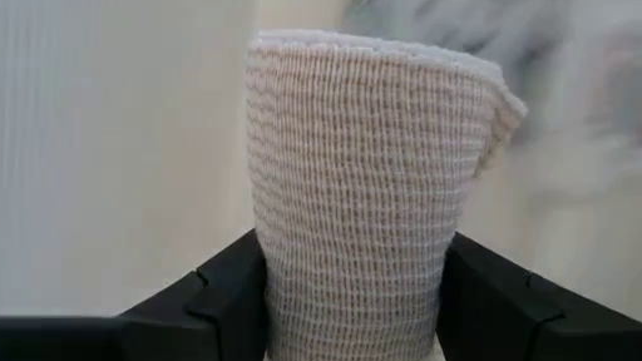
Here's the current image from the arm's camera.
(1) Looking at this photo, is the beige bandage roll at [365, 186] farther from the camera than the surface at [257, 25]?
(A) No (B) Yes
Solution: (A) No
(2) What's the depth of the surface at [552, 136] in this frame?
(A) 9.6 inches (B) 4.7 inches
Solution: (A) 9.6 inches
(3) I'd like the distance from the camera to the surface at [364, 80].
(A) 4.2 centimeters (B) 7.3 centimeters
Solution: (B) 7.3 centimeters
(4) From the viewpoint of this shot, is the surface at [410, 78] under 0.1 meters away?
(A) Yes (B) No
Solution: (A) Yes
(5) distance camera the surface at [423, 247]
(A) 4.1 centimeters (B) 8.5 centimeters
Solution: (B) 8.5 centimeters
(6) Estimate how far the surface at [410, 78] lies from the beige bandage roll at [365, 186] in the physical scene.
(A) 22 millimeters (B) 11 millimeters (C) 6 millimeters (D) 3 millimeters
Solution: (A) 22 millimeters
